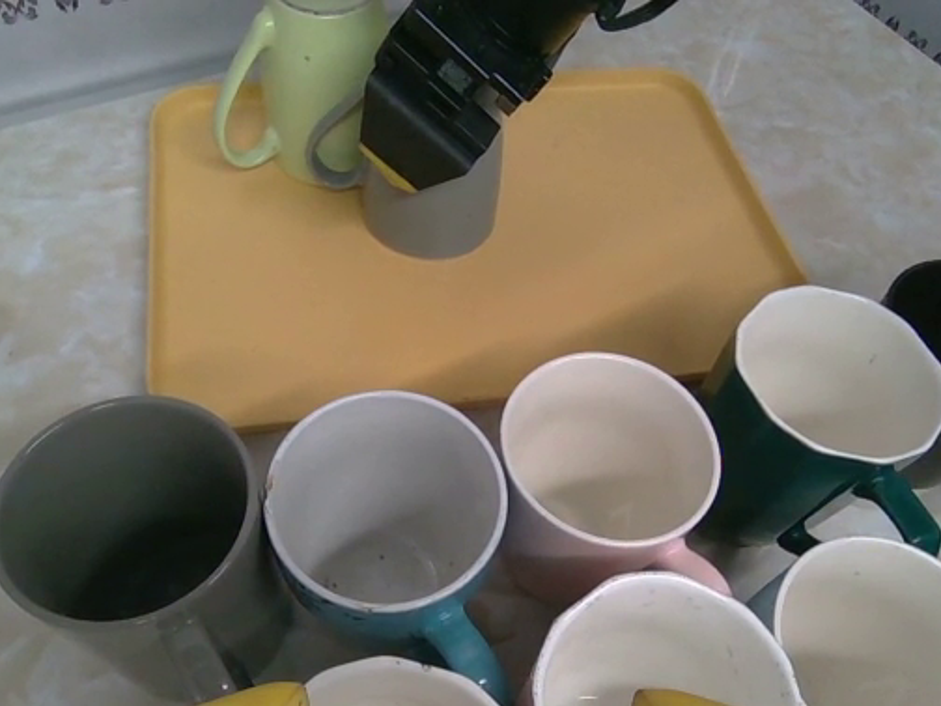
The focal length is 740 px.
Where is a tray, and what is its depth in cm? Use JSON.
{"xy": [637, 243], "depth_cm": 45.8}
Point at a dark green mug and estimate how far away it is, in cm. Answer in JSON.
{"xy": [824, 393], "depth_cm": 32.6}
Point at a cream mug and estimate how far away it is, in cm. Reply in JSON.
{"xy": [314, 45], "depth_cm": 38.5}
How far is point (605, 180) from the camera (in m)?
0.484
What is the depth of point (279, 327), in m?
0.401
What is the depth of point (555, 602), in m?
0.325
